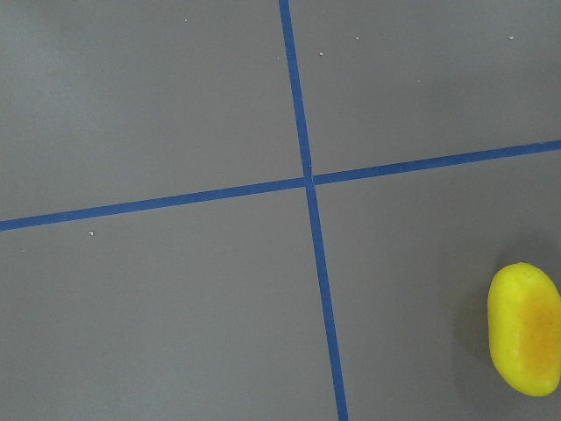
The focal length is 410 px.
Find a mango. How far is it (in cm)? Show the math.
Position in the image: (524, 330)
Opposite edges: (524, 262), (524, 394)
Size in pixels = 394 − 262 = 132 px
Actual size ≈ 11.9 cm
Distance = focal length × actual size / size in pixels = 410 × 11.9 / 132 = 37.0 cm
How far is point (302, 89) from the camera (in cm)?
42.5
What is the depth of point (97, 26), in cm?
43.7
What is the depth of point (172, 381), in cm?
42.7
